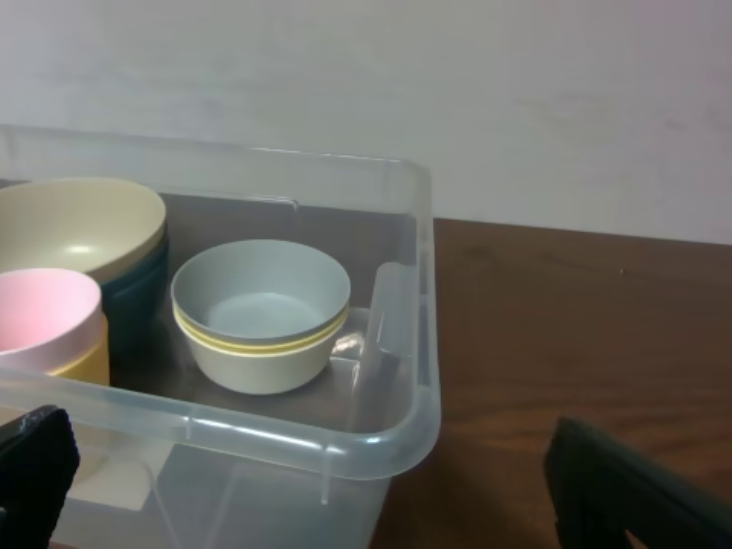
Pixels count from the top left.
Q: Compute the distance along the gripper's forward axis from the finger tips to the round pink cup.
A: Approx. 15cm.
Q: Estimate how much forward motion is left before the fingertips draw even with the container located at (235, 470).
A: 5cm or so.
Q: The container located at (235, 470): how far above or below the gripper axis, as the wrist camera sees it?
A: It's 5cm down.
